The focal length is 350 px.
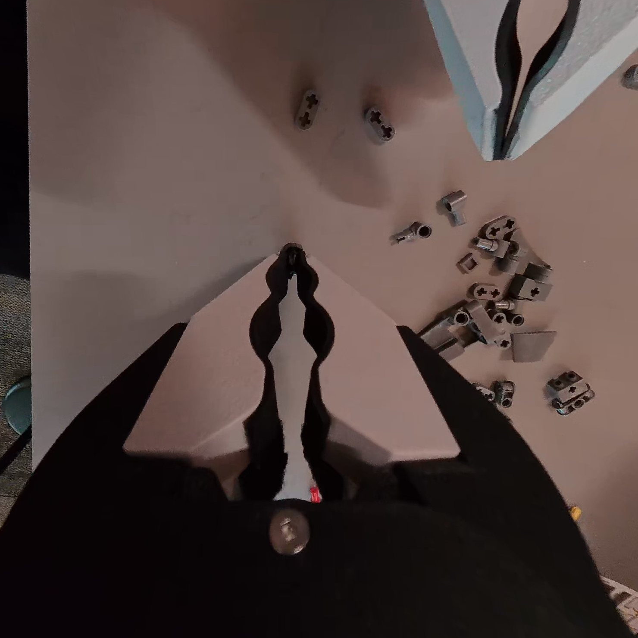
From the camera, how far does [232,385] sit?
0.076m

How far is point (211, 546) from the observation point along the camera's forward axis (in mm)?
50

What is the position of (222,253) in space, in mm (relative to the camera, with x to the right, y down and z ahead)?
(-46, -32, 161)

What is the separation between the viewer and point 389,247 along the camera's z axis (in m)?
0.172

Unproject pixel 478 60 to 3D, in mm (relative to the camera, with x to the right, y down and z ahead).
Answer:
(38, -62, 80)

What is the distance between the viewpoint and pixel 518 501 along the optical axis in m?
0.062

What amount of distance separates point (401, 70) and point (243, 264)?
10.8 cm

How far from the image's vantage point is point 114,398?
2.81 inches

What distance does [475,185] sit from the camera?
0.165m

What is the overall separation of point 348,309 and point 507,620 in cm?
6.8

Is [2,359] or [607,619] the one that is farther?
[2,359]

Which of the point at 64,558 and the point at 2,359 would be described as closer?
the point at 64,558

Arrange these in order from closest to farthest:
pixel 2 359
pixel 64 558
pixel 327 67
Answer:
pixel 64 558, pixel 327 67, pixel 2 359

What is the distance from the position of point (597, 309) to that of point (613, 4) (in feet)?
0.584

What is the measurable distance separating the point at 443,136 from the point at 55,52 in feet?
0.529

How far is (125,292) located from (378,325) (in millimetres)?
129

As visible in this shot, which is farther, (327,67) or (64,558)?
(327,67)

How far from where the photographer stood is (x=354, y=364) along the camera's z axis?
0.276ft

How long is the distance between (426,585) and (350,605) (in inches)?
0.40

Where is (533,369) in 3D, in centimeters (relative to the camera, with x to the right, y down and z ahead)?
(12.5, 2.8, 21.7)

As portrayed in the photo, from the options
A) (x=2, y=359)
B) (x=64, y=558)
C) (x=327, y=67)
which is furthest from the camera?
(x=2, y=359)

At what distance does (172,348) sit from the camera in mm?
84

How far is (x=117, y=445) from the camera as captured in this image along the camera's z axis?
0.064 m
